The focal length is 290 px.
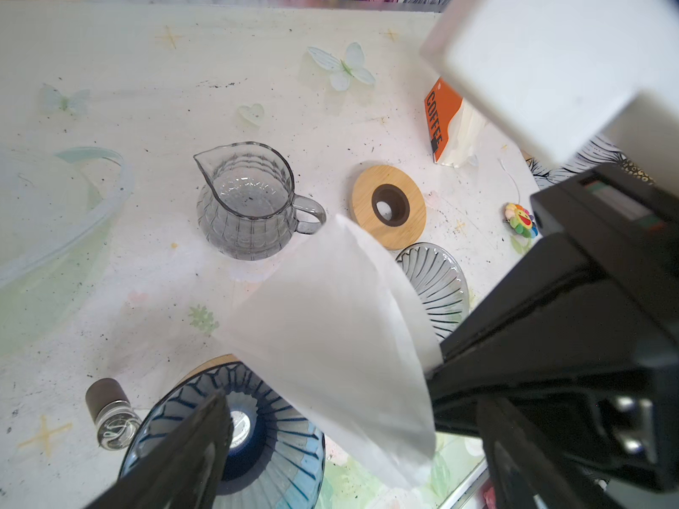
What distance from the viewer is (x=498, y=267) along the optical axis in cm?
48.1

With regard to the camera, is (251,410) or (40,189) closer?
(251,410)

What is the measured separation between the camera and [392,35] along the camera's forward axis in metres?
0.532

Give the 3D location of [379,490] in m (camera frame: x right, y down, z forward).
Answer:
(0.047, 0.253, 0.335)

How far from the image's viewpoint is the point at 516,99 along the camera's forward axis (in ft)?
0.133

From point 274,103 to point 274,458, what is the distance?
39.7 centimetres

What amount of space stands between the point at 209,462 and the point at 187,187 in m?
0.323

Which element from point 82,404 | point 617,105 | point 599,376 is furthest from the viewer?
point 82,404

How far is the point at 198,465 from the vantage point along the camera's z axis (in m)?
0.081

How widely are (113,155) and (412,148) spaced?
409mm

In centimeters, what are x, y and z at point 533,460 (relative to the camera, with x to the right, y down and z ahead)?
(4.7, 4.7, 6.9)

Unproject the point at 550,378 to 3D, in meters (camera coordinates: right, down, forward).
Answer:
(0.054, 0.029, 0.071)

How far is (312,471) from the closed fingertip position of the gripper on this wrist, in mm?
100

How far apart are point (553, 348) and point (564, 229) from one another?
0.039m

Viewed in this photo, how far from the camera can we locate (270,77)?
42.1 centimetres

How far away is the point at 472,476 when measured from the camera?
378 millimetres

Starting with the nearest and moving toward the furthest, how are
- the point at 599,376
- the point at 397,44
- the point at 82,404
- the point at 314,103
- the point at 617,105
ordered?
1. the point at 617,105
2. the point at 599,376
3. the point at 82,404
4. the point at 314,103
5. the point at 397,44

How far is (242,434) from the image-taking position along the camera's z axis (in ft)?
0.696

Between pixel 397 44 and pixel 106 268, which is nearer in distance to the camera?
pixel 106 268

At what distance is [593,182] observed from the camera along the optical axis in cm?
9.4

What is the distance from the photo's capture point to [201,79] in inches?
15.15

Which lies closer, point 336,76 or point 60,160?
point 60,160

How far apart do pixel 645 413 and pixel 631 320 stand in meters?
0.024

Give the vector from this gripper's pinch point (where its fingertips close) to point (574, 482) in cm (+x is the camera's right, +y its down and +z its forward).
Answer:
(4.5, -0.3, -3.6)

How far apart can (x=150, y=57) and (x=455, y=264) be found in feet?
1.490

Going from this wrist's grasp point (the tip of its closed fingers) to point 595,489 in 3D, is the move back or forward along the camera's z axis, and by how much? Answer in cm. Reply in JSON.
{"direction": "back", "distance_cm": 3.8}

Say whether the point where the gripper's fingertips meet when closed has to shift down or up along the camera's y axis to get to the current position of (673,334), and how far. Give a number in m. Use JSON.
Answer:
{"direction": "up", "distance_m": 0.033}
